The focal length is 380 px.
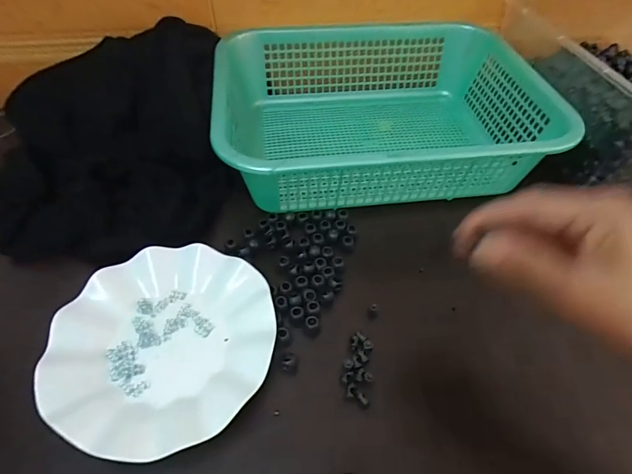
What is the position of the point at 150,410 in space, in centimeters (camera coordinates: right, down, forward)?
(-13.0, 13.6, 30.1)

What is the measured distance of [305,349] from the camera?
0.356 meters

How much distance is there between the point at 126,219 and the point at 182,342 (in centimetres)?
15.0

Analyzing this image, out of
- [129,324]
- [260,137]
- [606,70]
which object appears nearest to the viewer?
[129,324]

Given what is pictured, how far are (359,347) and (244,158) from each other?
201mm

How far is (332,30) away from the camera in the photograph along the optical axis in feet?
1.762

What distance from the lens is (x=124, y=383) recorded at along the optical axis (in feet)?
1.026

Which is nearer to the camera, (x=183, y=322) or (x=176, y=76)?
(x=183, y=322)

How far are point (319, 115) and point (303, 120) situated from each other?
2.6 centimetres

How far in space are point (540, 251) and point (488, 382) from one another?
0.231m

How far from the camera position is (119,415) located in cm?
29.5

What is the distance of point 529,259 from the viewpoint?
23.1 cm

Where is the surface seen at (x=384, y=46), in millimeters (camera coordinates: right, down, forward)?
(100, -277, 559)

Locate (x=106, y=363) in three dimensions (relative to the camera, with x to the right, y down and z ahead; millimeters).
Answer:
(-174, 105, 319)

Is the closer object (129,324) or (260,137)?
(129,324)

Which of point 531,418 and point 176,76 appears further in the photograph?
point 176,76

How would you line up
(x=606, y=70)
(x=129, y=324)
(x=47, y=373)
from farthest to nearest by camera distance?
(x=606, y=70)
(x=129, y=324)
(x=47, y=373)

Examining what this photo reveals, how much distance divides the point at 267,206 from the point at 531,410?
0.340m

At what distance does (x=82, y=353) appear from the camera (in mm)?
319

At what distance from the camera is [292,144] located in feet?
1.727

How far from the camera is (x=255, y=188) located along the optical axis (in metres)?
0.425

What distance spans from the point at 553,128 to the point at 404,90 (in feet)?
0.763

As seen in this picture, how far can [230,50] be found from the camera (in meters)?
0.494
